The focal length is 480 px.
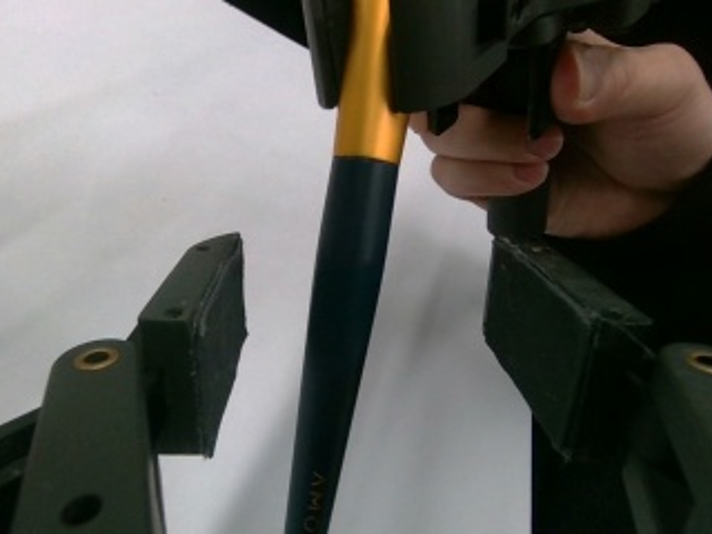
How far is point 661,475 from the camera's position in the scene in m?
0.068

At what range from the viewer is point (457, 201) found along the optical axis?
1.338 feet

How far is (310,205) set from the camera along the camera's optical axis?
0.315 metres

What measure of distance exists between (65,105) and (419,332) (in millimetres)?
251

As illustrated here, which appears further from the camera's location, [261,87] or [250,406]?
[261,87]

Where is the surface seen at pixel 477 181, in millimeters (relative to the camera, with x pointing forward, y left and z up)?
(190, -46, 33)

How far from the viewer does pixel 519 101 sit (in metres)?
0.178

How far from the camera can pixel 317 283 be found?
90mm

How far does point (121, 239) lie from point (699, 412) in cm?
23.2

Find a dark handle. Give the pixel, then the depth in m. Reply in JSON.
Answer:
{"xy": [348, 290], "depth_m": 0.088}

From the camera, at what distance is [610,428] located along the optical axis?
79mm

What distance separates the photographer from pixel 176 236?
245 millimetres

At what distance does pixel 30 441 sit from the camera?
60 mm

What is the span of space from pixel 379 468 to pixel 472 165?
13.2 centimetres

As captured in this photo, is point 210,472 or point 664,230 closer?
point 210,472

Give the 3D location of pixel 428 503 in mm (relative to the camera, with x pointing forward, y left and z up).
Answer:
(208, -30, -101)

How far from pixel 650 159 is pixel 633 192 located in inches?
0.84
